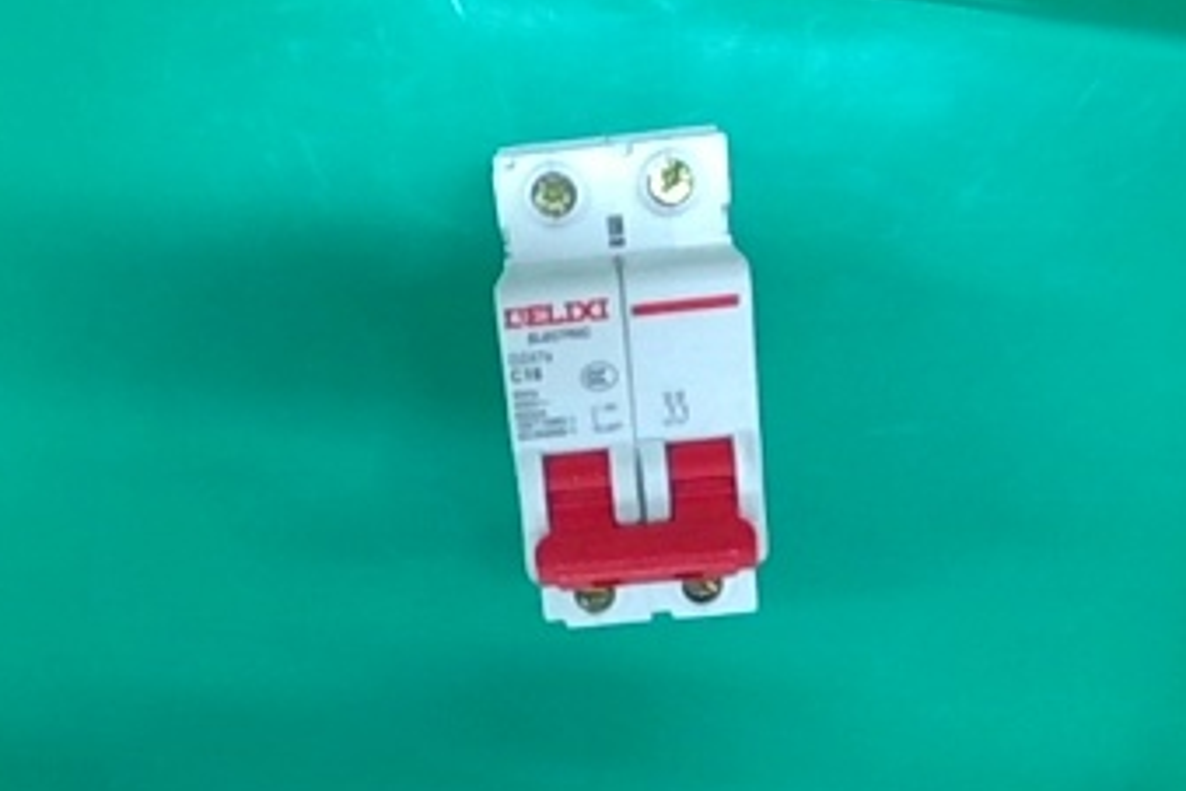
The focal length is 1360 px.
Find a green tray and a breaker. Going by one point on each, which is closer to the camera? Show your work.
Green tray: at (89, 50), depth ≈ 24.1 cm
Breaker: at (624, 288), depth ≈ 18.6 cm
Depths: 18.6 < 24.1
Closer: breaker
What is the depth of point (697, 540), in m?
0.19
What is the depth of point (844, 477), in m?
0.26
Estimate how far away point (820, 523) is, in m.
0.26
